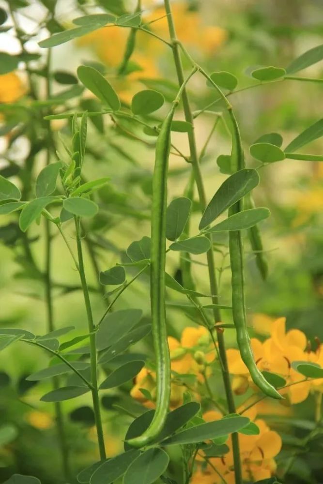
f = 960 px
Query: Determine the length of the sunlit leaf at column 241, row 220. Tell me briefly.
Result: 31 mm or so.
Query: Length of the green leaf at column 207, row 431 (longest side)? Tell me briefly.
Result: It measures roughly 39 mm.
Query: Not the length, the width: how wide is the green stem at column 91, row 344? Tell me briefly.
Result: Around 3 mm, I'd say.
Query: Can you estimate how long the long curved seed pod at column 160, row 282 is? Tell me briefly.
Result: It comes to about 147 mm.
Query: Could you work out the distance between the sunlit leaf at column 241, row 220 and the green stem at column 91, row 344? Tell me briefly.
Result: Around 90 mm, point to point.
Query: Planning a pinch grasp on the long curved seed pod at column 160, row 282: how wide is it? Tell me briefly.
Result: That'd be about 6 mm.
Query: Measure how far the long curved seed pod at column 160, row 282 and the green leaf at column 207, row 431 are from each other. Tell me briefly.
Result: 67 mm
